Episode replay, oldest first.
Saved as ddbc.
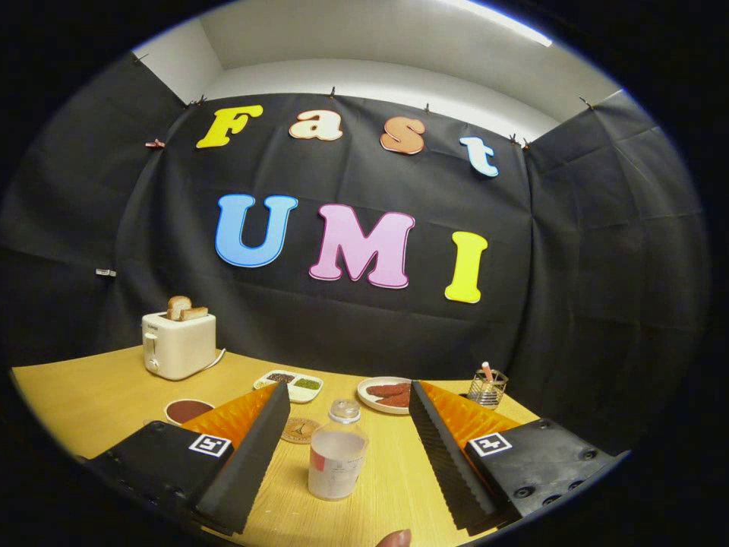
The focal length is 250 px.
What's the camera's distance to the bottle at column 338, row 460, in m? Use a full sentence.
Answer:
Measured from the camera, the bottle at column 338, row 460 is 0.180 m away.
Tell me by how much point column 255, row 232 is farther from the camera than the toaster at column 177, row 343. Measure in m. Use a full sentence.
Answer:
The depth offset of point column 255, row 232 relative to the toaster at column 177, row 343 is 0.403 m.
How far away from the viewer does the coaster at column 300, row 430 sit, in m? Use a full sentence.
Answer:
Along the camera's viewing axis, the coaster at column 300, row 430 is 0.299 m out.
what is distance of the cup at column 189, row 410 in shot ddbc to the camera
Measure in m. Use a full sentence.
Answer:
The cup at column 189, row 410 in shot ddbc sits 0.199 m from the camera.
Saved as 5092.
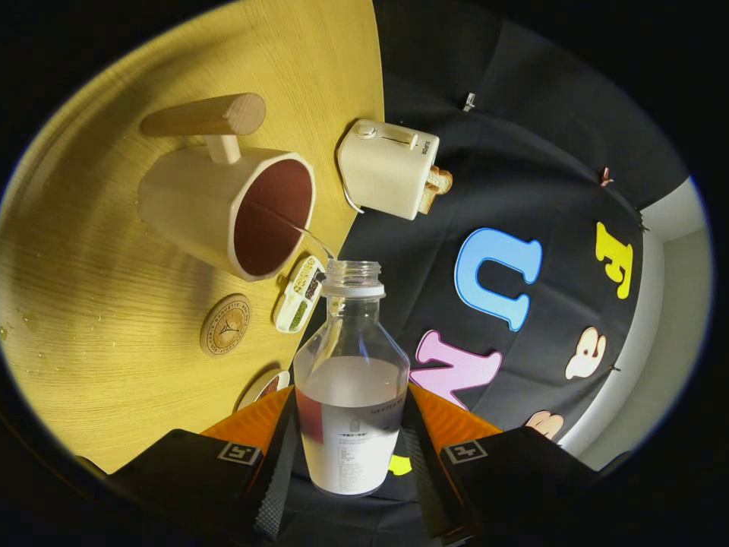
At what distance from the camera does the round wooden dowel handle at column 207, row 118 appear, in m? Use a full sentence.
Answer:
From the look of it, the round wooden dowel handle at column 207, row 118 is 0.055 m from the camera.
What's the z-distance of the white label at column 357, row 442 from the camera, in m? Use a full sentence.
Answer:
From the lens, the white label at column 357, row 442 is about 0.093 m away.
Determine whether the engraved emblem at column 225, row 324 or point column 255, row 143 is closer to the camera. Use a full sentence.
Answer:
Comparing the engraved emblem at column 225, row 324 and point column 255, row 143, the smaller distance from the camera belongs to point column 255, row 143.
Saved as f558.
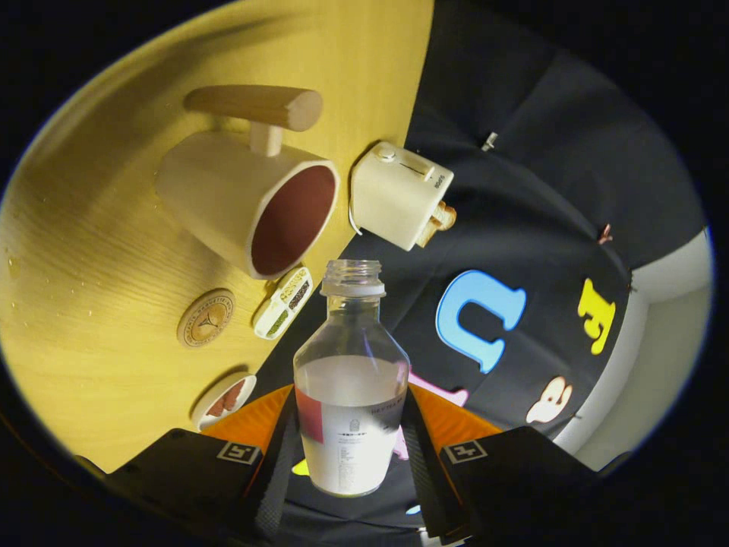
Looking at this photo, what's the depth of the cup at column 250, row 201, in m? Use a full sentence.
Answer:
Looking through the camera, the cup at column 250, row 201 is about 0.080 m away.
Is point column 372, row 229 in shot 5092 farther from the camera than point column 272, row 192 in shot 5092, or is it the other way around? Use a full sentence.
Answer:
Comparing how far point column 372, row 229 in shot 5092 and point column 272, row 192 in shot 5092 are from the camera, the farther is point column 372, row 229 in shot 5092.
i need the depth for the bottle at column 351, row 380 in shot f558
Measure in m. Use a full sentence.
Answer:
The bottle at column 351, row 380 in shot f558 has a depth from the camera of 0.096 m.
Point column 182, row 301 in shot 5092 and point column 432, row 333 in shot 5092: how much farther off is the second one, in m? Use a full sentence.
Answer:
Along the depth axis, point column 432, row 333 in shot 5092 lies beyond point column 182, row 301 in shot 5092 by 0.504 m.
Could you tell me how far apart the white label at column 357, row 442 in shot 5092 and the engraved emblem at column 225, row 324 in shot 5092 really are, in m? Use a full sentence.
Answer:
The estimated distance from the engraved emblem at column 225, row 324 in shot 5092 to the white label at column 357, row 442 in shot 5092 is 0.197 m.
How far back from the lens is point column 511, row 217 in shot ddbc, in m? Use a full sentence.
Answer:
The camera sees point column 511, row 217 in shot ddbc at a depth of 0.927 m.
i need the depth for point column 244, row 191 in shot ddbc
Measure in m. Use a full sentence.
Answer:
The z-distance from the camera to point column 244, row 191 in shot ddbc is 0.820 m.
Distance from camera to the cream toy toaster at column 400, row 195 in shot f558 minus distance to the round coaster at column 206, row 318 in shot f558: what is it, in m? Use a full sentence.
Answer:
The depth gap between the round coaster at column 206, row 318 in shot f558 and the farther cream toy toaster at column 400, row 195 in shot f558 is 0.164 m.
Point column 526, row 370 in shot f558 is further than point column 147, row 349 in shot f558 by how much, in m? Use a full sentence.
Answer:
Relative to the camera, point column 526, row 370 in shot f558 is deeper than point column 147, row 349 in shot f558 by 0.518 m.
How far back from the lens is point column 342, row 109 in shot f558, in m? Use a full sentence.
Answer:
From the look of it, point column 342, row 109 in shot f558 is 0.255 m from the camera.
